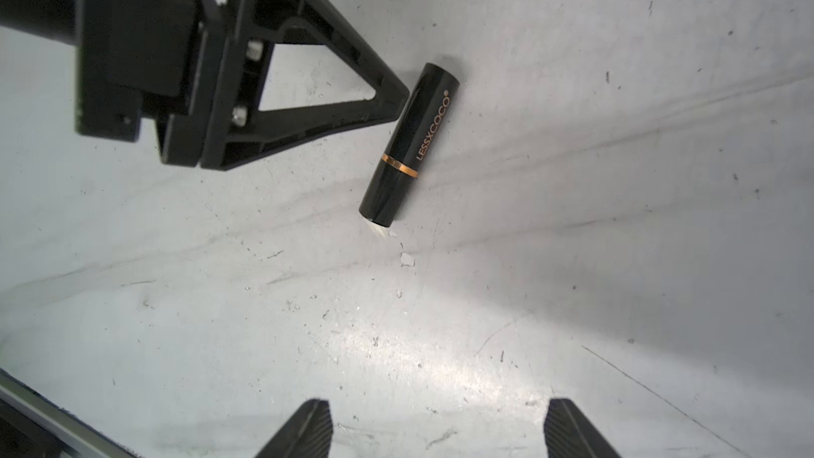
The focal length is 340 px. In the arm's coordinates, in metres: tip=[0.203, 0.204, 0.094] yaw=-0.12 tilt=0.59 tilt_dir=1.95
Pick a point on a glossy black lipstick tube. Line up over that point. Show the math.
Glossy black lipstick tube: at (432, 96)
Going straight down, the gripper lands at: (488, 337)
Gap right in the image: about -0.025 m
Gap up in the image: about 0.114 m
Image right, in the arm's axes = (cos(yaw), sin(yaw)) = (cos(-0.12), sin(-0.12)) = (0.993, -0.120)
Image up, in the arm's axes = (-sin(yaw), cos(yaw)) = (0.120, 0.993)
Move = gap right * image right + gap up * image up = -0.025 * (0.993, -0.120) + 0.114 * (0.120, 0.993) = (-0.011, 0.116) m
Target = tip + move = (0.203, 0.204) + (-0.011, 0.116) = (0.192, 0.320) m
Length of the move = sqrt((-0.011)^2 + 0.116^2) = 0.117 m
Lined up before the move (within 0.02 m)? 0.117 >= 0.02, so no
